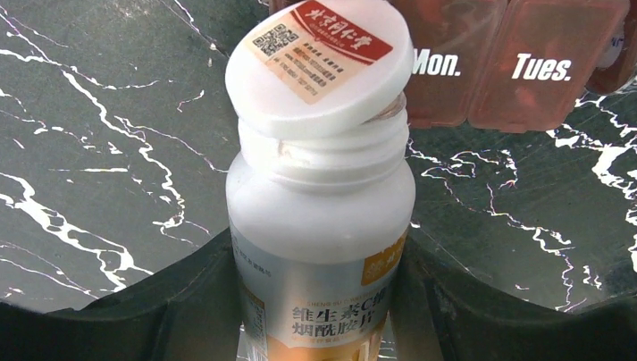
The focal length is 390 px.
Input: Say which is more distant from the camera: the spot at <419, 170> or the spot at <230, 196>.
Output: the spot at <419, 170>
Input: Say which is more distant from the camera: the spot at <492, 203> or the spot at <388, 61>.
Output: the spot at <492, 203>
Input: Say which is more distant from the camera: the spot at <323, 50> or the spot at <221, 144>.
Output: the spot at <221, 144>
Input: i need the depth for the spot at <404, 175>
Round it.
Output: 9 centimeters
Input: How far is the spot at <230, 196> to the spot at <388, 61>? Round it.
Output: 5 centimeters
